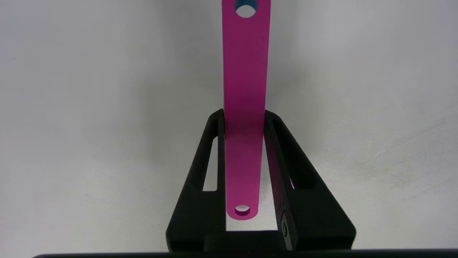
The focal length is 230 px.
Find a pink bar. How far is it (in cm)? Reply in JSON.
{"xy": [245, 107], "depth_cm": 11.3}
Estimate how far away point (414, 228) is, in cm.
16.1
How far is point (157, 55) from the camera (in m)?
0.136
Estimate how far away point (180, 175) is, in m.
0.151
